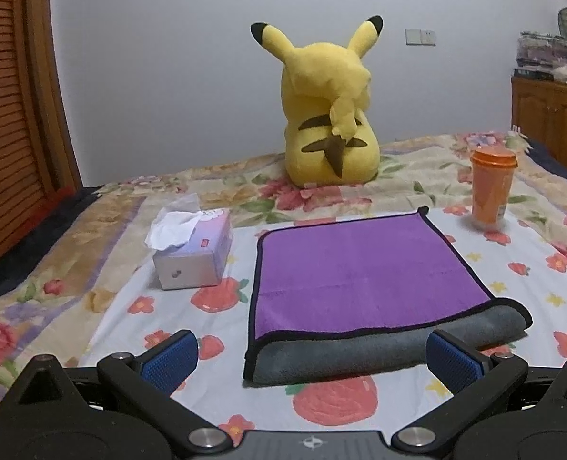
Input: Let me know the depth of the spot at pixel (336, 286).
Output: It's about 450 millimetres away.
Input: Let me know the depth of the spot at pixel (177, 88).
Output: It's about 1684 millimetres away.
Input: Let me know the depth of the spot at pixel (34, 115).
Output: It's about 767 millimetres away.
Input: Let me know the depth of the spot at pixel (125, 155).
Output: It's about 1822 millimetres away.
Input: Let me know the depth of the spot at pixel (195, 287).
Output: It's about 492 millimetres away.
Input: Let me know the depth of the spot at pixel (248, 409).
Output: It's about 293 millimetres away.
